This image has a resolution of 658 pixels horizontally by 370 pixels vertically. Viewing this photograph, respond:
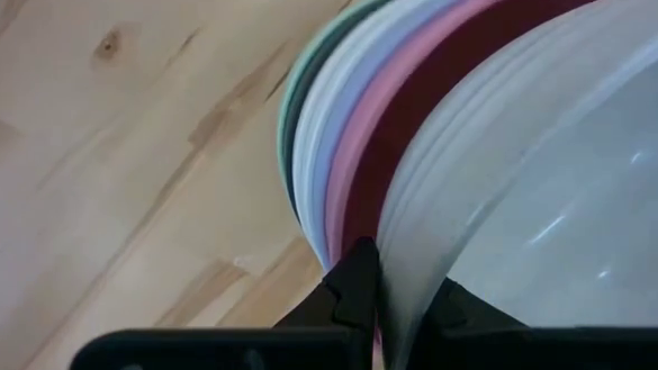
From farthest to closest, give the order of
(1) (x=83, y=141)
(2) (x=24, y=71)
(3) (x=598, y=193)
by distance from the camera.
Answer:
1. (1) (x=83, y=141)
2. (2) (x=24, y=71)
3. (3) (x=598, y=193)

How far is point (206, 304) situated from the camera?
0.972 feet

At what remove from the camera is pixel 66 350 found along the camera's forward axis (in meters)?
0.275

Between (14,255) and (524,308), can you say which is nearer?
(524,308)

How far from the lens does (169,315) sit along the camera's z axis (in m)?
0.290

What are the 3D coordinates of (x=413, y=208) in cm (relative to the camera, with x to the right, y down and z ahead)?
(2.0, 0.6, 8.4)

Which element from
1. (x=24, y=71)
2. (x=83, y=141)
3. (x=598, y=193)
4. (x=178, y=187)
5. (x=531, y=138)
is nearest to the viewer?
(x=531, y=138)

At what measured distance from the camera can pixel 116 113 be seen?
0.217 m

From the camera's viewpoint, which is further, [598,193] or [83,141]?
[83,141]

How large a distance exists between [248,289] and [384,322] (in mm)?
239

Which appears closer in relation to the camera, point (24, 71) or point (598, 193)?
point (598, 193)

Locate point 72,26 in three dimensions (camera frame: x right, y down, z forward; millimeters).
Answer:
(-133, -82, 194)

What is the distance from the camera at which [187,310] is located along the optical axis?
0.293 metres

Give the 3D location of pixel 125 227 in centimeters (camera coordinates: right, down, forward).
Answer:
(-13.6, 2.9, 24.8)

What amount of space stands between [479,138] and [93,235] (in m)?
0.255

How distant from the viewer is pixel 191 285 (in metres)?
0.284

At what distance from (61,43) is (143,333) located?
0.220 meters

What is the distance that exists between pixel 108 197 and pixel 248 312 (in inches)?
5.74

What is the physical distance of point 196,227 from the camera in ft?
0.867

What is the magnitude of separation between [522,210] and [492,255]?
0.019 metres

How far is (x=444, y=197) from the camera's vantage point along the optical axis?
0.075 metres

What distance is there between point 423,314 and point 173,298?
0.268m

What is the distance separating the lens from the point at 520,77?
0.247 feet
